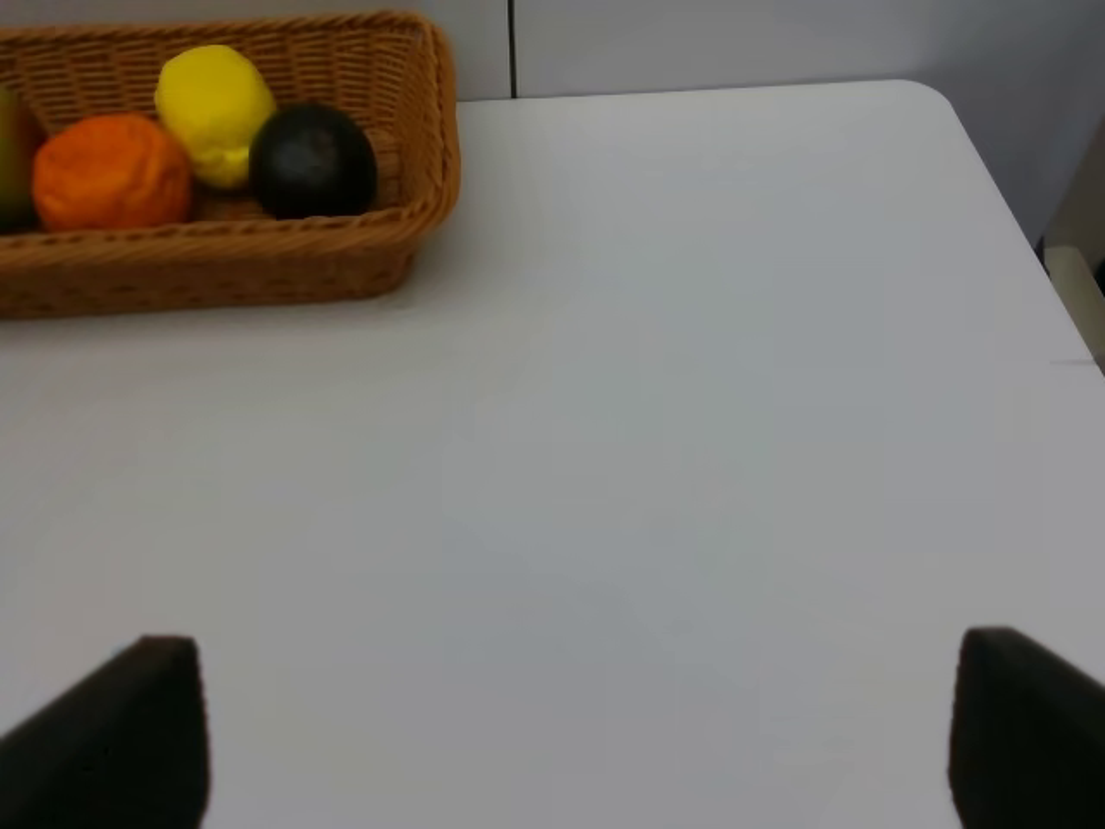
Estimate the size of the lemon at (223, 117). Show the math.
True span ~ 6.4 cm
Edge pixels: (182, 54), (248, 156)
Span in the image = sqrt((248 - 182)**2 + (156 - 54)**2) = 121 px
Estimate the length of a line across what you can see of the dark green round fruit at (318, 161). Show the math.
True span ~ 6.1 cm
Edge pixels: (251, 161), (375, 161)
Span in the image = 375 - 251 = 124 px
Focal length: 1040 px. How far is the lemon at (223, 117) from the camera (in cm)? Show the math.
Distance from the camera = focal length * true span / span in the image = 1040 * 6.4 / 121 = 55.0 cm
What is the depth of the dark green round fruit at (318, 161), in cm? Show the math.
Distance from the camera = focal length * true span / span in the image = 1040 * 6.1 / 124 = 51.2 cm
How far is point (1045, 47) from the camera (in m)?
0.659
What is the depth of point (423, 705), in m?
0.384
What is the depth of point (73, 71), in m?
0.579
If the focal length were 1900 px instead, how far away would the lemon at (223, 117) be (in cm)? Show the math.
Distance from the camera = focal length * true span / span in the image = 1900 * 6.4 / 121 = 100.5 cm
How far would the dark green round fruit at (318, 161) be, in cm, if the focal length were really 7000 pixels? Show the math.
Distance from the camera = focal length * true span / span in the image = 7000 * 6.1 / 124 = 344.4 cm
